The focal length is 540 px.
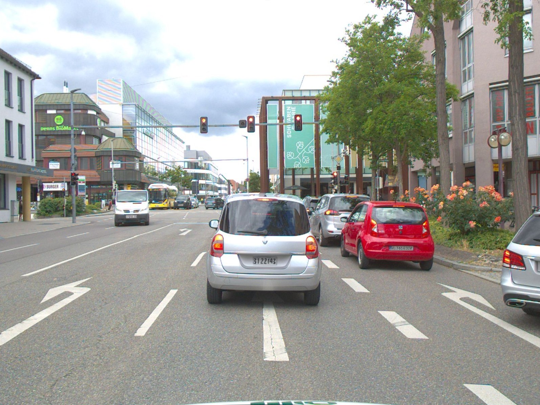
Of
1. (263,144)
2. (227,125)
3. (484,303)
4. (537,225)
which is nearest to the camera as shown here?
(537,225)

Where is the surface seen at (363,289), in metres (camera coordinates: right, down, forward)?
(1.60, 1.41, 9.28)

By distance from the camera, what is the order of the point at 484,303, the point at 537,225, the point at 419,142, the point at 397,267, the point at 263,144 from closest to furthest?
the point at 537,225 < the point at 484,303 < the point at 397,267 < the point at 419,142 < the point at 263,144

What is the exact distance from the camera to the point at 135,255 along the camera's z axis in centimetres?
1393

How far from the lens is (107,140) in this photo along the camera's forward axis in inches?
2902

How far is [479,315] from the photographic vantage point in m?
7.45

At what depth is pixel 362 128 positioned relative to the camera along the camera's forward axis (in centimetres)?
2419

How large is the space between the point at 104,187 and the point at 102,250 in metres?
60.9

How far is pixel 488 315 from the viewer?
7356 mm

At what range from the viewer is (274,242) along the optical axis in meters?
7.51

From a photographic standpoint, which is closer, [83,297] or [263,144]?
[83,297]

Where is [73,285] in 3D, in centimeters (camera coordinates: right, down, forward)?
(-331, 133, 915)

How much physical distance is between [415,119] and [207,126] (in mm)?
16861

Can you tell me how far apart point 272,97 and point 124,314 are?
196 ft

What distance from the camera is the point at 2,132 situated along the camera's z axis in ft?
117

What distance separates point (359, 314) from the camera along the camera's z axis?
288 inches

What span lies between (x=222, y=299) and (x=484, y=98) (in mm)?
26894

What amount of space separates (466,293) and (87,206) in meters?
62.3

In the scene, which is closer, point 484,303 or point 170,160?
point 484,303

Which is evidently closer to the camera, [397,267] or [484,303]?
[484,303]

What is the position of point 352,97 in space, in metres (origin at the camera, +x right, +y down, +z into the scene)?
(3.71, -4.52, 24.63)

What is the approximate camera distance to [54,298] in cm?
805

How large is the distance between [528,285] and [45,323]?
5.87 m
